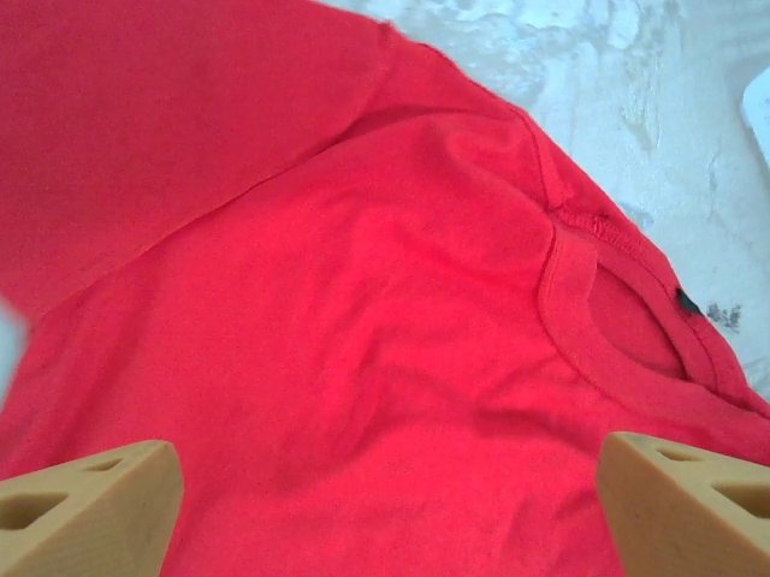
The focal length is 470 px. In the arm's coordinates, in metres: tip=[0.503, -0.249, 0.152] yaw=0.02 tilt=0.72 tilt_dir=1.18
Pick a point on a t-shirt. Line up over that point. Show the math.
T-shirt: at (301, 259)
Spot straight below the gripper: (290, 412)
Offset right in the picture ≈ 0.001 m
Offset up in the picture ≈ 0.070 m
Picture right, in the arm's axes = (cos(yaw), sin(yaw)) = (cos(0.02), sin(0.02)) = (1.000, 0.020)
Picture up, in the arm's axes = (-sin(yaw), cos(yaw)) = (-0.020, 1.000)
Move = offset right * picture right + offset up * picture up = 0.001 * (1.000, 0.020) + 0.070 * (-0.020, 1.000) = (0.000, 0.070) m
Target = tip + move = (0.503, -0.249) + (0.000, 0.070) = (0.503, -0.179) m
Length of the move = sqrt(0.000^2 + 0.070^2) = 0.070 m
Lined up before moving (within 0.02 m)? 0.070 >= 0.02, so no
